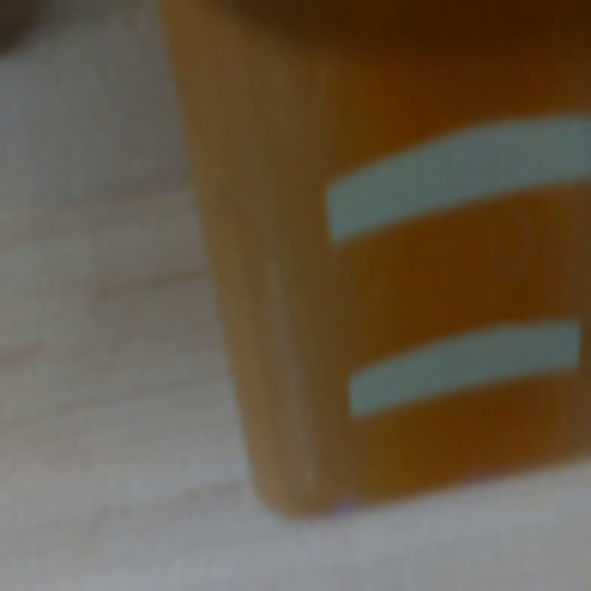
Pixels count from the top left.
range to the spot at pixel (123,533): 11.4 centimeters.
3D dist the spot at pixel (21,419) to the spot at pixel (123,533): 2.2 centimeters.
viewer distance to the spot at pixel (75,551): 11.5 centimeters.
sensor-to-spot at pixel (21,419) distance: 10.1 centimeters.
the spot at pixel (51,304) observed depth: 9.2 centimeters.
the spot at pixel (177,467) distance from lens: 10.7 centimeters.
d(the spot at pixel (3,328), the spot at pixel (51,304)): 0.7 centimeters.
